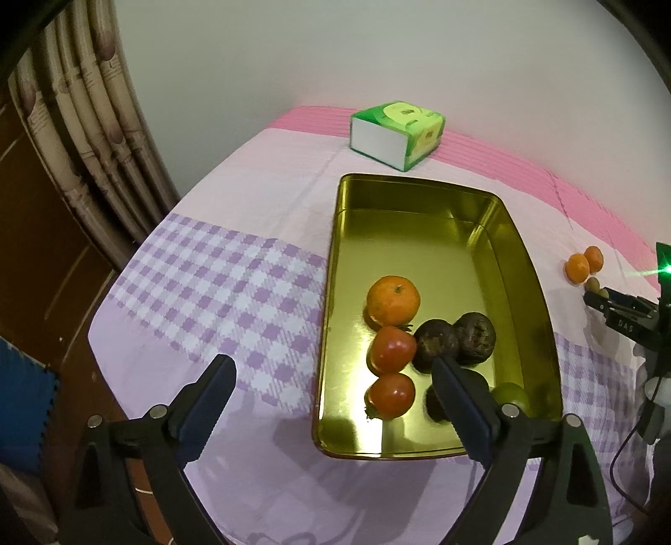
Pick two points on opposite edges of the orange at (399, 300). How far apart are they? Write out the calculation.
Physical size: about 4.0 cm
Edge pixels: (366, 300), (420, 300)
Size in pixels = 420 - 366 = 54 px
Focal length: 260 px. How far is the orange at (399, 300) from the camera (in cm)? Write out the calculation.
Depth = focal length * physical size / size in pixels = 260 * 4.0 / 54 = 19.3 cm
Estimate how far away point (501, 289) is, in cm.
22.0
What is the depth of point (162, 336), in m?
0.198
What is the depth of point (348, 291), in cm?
22.0
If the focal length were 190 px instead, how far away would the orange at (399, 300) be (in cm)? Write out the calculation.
Depth = focal length * physical size / size in pixels = 190 * 4.0 / 54 = 14.1 cm
